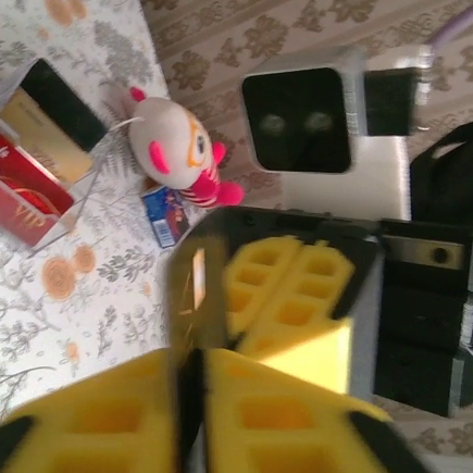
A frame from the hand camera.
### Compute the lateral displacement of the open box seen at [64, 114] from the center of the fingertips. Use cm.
left: 10.3

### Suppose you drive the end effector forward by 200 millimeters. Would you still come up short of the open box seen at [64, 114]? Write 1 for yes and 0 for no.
1

